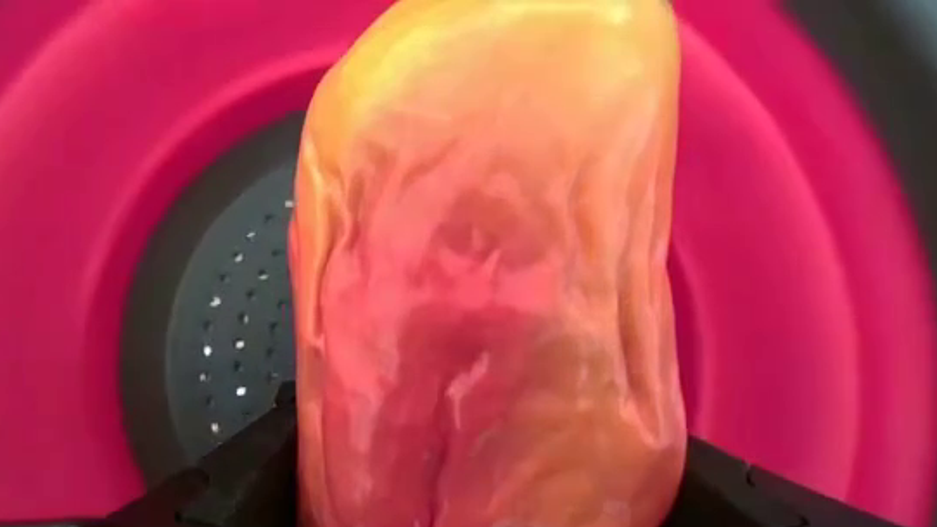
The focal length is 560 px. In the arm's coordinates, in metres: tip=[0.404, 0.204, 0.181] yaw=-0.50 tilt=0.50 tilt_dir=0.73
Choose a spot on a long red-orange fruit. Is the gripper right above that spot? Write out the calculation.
Long red-orange fruit: at (493, 311)
Spot straight below the gripper: (452, 414)
Offset right in the picture ≈ -0.010 m, after correcting for the viewing angle (in raw pixels, the point is right of the landing spot)
Offset up in the picture ≈ 0.014 m
Picture right, in the arm's axes = (cos(yaw), sin(yaw)) = (cos(-0.50), sin(-0.50)) = (0.878, -0.479)
Picture up, in the arm's axes = (-sin(yaw), cos(yaw)) = (0.479, 0.878)
Move = offset right × picture right + offset up × picture up = -0.010 × (0.878, -0.479) + 0.014 × (0.479, 0.878) = (-0.002, 0.017) m
Target = tip + move = (0.404, 0.204) + (-0.002, 0.017) = (0.402, 0.221) m
Length of the move = √((-0.002)² + 0.017²) = 0.017 m
Lined up (within 0.02 m)? 0.017 < 0.02, so yes
